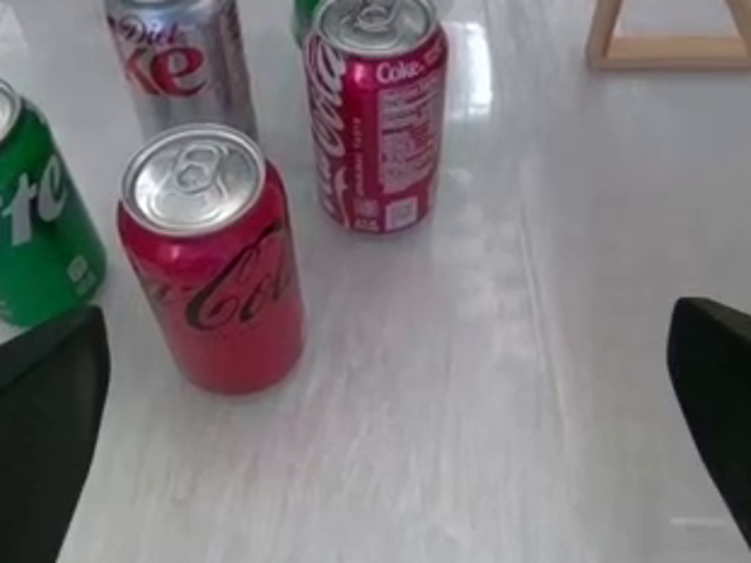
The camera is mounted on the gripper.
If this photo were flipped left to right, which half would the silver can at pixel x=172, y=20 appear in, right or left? right
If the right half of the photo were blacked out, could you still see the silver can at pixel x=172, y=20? yes
